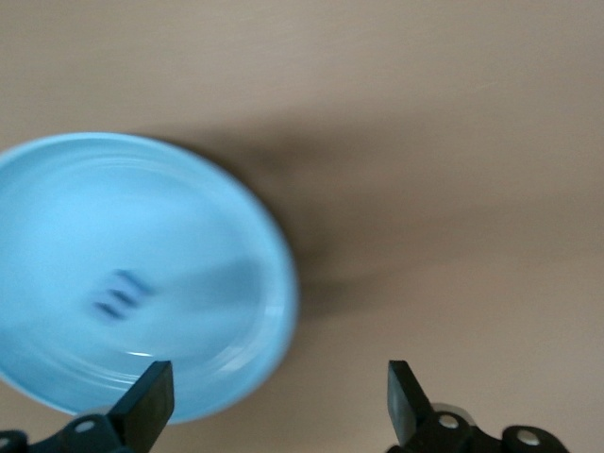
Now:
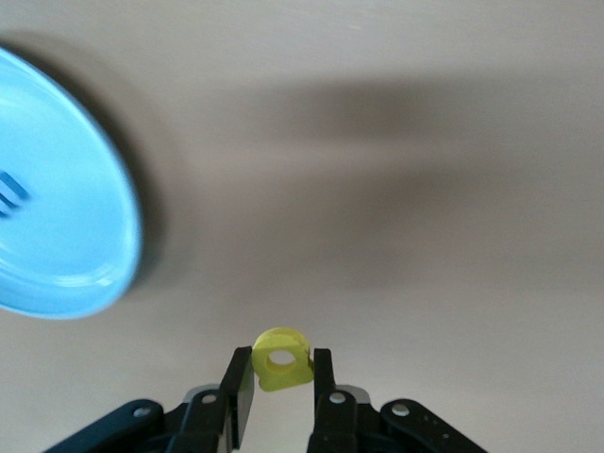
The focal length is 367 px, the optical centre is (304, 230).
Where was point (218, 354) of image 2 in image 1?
[351, 415]
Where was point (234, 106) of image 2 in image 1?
[381, 161]
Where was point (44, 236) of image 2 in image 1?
[166, 330]
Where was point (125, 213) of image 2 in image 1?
[277, 285]
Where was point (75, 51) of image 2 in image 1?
[220, 131]
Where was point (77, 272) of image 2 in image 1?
[203, 362]
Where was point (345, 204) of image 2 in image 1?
[483, 234]
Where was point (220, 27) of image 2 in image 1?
[371, 92]
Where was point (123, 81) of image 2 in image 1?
[269, 153]
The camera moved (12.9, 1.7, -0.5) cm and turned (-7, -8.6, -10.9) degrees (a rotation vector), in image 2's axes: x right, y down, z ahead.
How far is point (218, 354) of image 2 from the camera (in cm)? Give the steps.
Match in image 1: (351, 415)
Lens distortion: small
Corrected for the turn = (351, 415) rotated by (7, 8.6, 10.9) degrees = (373, 376)
Shift in x = 373 - 218 = 155 px
Pixels from centre = 373 - 304 = 69 px
Depth = (focal length · move right - pixels from centre · move ahead) / shift = (367 · 12.9 - 69 · (-0.5)) / 155 = (4734.3 - (-34.5)) / 155 = 4768.8 / 155 = 30.8 cm
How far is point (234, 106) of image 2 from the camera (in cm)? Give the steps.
Match in image 1: (381, 161)
Lens distortion: small
Corrected for the turn = (381, 161) rotated by (7, 8.6, 10.9) degrees = (461, 132)
Shift in x = 461 - 234 = 227 px
Pixels from centre = 461 - 304 = 157 px
Depth = (focal length · move right - pixels from centre · move ahead) / shift = (367 · 12.9 - 157 · (-0.5)) / 227 = (4734.3 - (-78.5)) / 227 = 4812.8 / 227 = 21.2 cm
